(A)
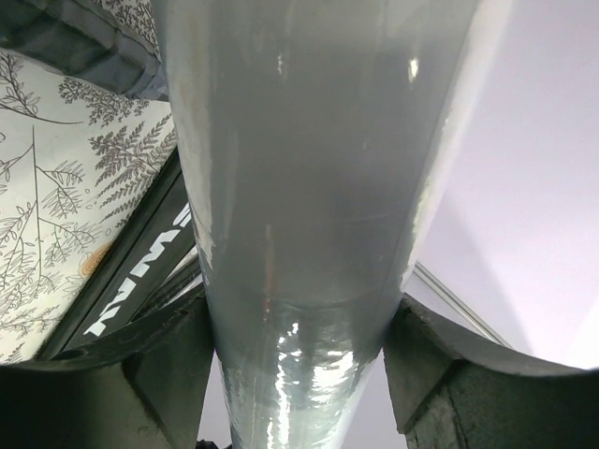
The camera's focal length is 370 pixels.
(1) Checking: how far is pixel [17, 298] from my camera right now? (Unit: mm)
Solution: 232
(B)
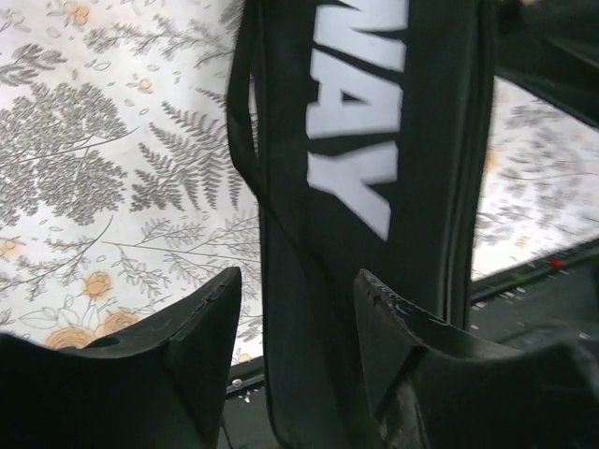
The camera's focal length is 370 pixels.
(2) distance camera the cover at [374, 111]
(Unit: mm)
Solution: 176
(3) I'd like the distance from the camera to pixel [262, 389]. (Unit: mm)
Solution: 320
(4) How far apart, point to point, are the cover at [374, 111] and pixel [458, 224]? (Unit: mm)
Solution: 66
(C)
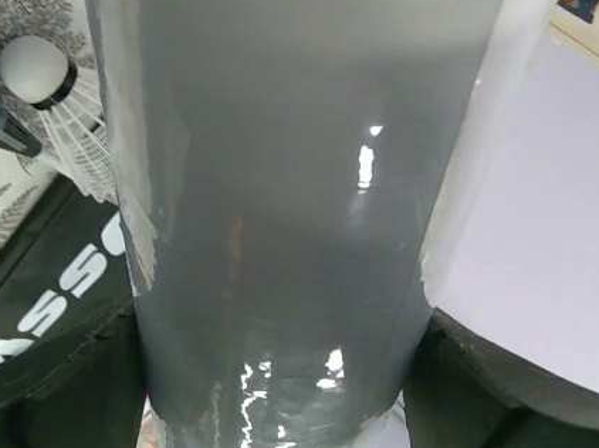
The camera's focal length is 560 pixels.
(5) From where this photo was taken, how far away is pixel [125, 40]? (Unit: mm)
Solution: 71
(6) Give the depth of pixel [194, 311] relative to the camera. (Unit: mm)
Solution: 95
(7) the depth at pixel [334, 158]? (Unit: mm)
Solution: 72
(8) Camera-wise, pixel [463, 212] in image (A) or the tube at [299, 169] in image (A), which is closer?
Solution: tube at [299, 169] in image (A)
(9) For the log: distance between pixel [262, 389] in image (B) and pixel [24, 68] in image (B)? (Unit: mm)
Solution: 314
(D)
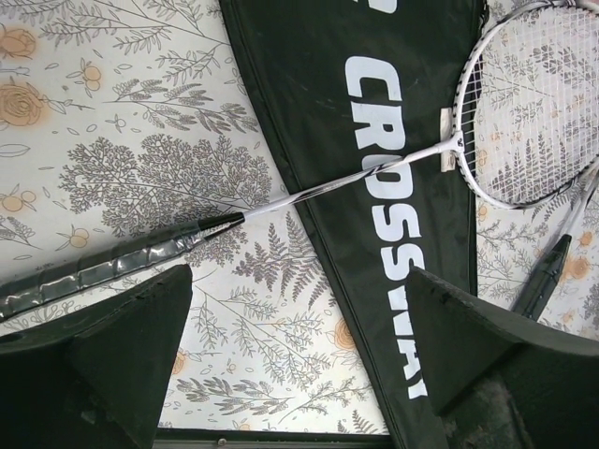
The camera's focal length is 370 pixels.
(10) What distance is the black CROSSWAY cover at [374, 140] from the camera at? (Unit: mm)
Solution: 330
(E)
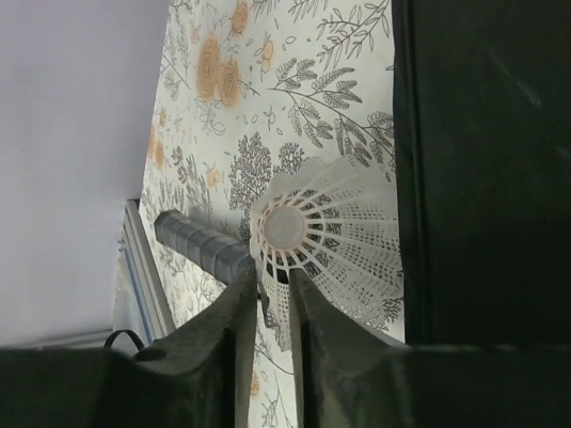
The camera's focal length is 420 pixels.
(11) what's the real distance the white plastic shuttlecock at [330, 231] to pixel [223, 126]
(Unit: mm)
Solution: 146
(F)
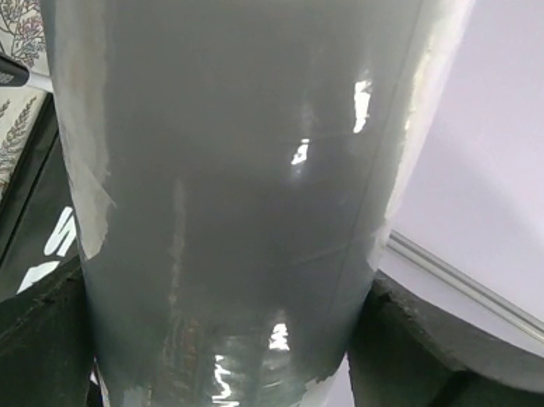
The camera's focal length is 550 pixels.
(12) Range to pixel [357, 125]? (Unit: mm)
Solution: 77
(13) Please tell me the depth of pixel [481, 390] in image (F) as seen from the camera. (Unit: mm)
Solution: 66
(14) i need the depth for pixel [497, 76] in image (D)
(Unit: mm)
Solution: 370
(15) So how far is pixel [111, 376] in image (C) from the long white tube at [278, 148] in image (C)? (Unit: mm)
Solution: 63
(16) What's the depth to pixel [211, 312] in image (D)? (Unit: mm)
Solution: 312
